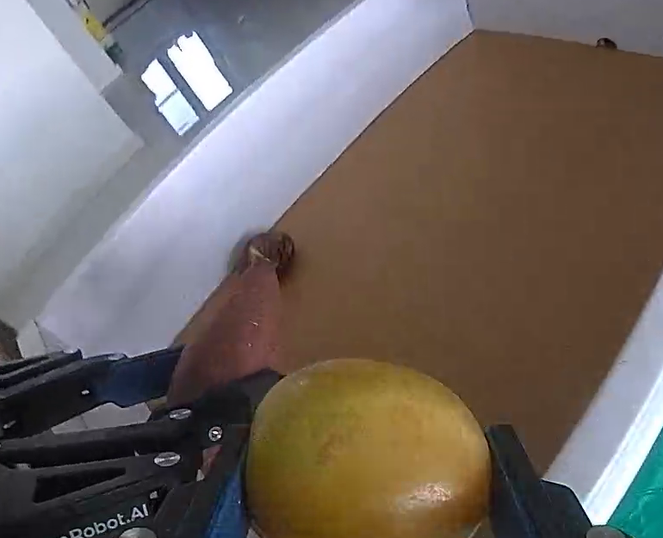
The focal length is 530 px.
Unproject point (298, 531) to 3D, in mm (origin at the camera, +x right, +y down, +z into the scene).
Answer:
(-7, 51, 94)

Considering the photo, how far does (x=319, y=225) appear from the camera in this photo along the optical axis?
0.370 metres

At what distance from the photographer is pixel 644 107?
0.999 feet

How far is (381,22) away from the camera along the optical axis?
0.400 metres

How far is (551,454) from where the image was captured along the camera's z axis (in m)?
0.207

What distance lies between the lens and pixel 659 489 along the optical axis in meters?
0.178

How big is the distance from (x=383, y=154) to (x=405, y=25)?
12.8 cm

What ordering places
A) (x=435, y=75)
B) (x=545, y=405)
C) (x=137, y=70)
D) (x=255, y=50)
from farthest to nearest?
(x=137, y=70) → (x=255, y=50) → (x=435, y=75) → (x=545, y=405)

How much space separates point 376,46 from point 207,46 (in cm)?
252.2

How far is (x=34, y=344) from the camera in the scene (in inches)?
11.76

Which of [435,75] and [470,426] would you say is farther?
[435,75]

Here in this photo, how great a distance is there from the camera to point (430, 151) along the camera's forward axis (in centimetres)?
36.9

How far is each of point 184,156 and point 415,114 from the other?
0.595 feet

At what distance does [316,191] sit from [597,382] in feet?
0.819

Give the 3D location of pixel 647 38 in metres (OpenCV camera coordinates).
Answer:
(0.237, -0.182, 0.326)

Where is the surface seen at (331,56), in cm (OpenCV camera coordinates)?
(-0.2, -16.3, 38.4)

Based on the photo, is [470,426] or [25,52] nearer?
[470,426]

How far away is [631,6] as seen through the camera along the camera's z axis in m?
0.316

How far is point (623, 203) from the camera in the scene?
0.269m

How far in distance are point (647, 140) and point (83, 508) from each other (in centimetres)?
34.4

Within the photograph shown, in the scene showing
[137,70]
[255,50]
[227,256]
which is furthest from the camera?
[137,70]

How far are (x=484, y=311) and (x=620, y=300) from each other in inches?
2.83
